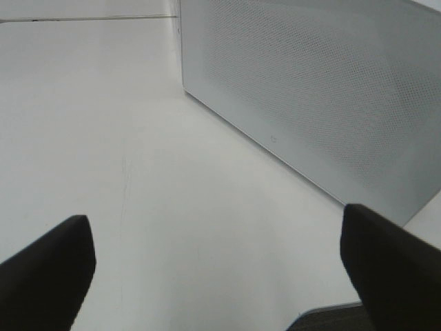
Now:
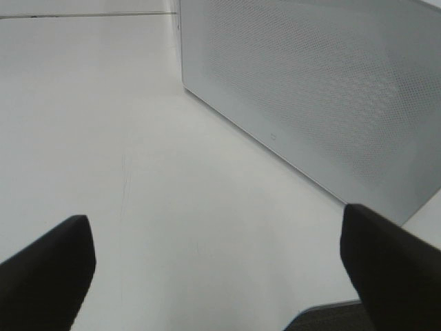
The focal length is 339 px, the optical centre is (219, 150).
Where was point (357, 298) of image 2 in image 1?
[358, 300]
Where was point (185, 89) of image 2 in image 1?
[185, 92]
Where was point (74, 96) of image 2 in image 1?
[75, 100]
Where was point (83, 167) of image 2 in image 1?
[84, 170]
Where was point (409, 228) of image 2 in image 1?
[410, 229]
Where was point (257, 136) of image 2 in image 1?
[257, 139]
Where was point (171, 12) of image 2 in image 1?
[172, 16]
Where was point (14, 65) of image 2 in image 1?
[15, 68]
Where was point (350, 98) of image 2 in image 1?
[350, 100]
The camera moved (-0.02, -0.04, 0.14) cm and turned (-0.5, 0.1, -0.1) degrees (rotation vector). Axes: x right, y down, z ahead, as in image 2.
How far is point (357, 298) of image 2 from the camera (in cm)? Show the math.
Match in image 1: (358, 300)
Lens distortion: small
Without the rotation = (358, 300) rotated by (0.5, -0.1, 0.1) degrees = (357, 297)
Parallax in y = 297 − 298 = -1 px, too small to triangulate
Depth by eye ≈ 35.3 cm
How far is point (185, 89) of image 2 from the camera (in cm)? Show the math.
Match in image 1: (185, 92)
Lens distortion: small
Without the rotation = (185, 92) rotated by (0.5, -0.1, 0.1) degrees = (184, 89)
Parallax in x = 184 − 185 = -1 px, too small to triangulate
Depth by eye ≈ 54.5 cm
